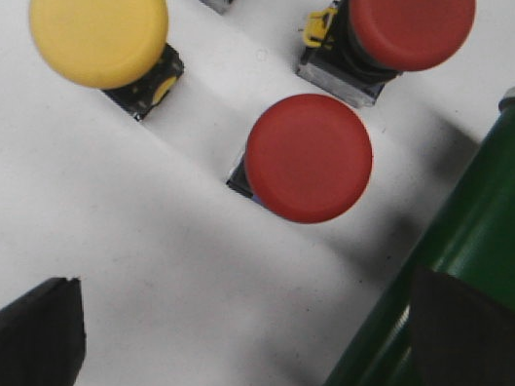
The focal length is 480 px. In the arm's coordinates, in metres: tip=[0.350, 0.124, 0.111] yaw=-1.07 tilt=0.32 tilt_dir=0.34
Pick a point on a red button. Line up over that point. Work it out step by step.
Red button: at (309, 154)
Spot straight below the gripper: (228, 263)
Offset right in the image ≈ 0.019 m
Offset up in the image ≈ 0.045 m
Image right, in the arm's axes = (cos(yaw), sin(yaw)) = (cos(-1.07), sin(-1.07)) = (0.480, -0.877)
Image up, in the arm's axes = (-sin(yaw), cos(yaw)) = (0.877, 0.480)
Move = offset right × image right + offset up × image up = 0.019 × (0.480, -0.877) + 0.045 × (0.877, 0.480) = (0.049, 0.005) m
New position = tip + move = (0.350, 0.124) + (0.049, 0.005) = (0.399, 0.129) m
Length of the move = √(0.049² + 0.005²) = 0.049 m
Lined up before moving (within 0.02 m)? 0.049 ≥ 0.02, so no
